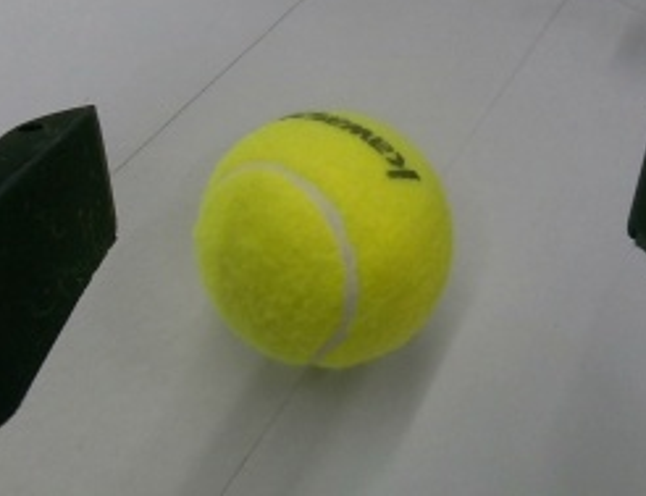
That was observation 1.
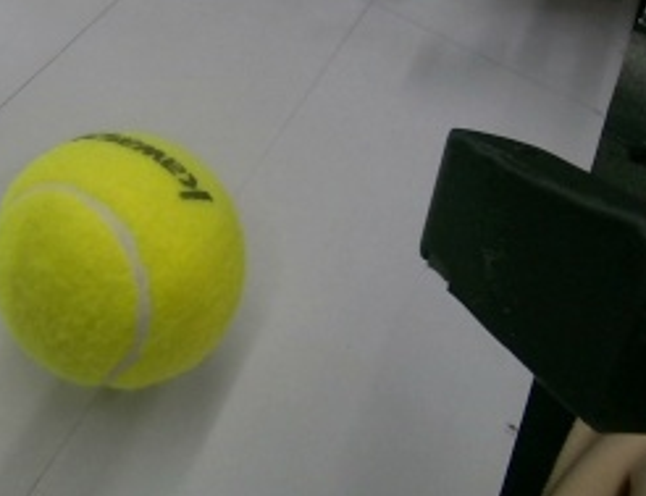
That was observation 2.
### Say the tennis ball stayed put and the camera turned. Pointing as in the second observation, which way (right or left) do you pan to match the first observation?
left

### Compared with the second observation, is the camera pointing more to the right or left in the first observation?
left

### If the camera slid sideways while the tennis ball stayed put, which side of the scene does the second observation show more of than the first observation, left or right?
right

